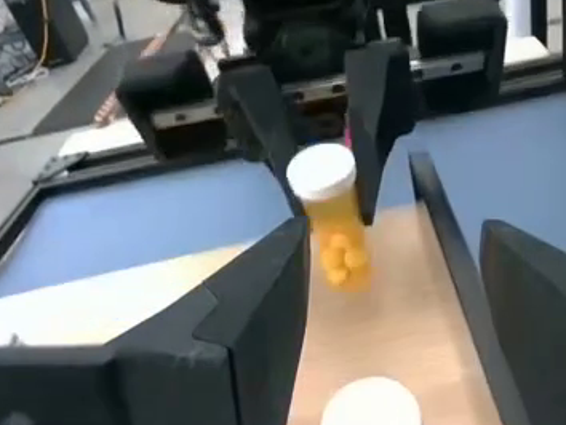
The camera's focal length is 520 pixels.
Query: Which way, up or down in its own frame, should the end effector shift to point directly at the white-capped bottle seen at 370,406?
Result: down
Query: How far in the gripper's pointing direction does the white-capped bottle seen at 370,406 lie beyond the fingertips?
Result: 9 mm
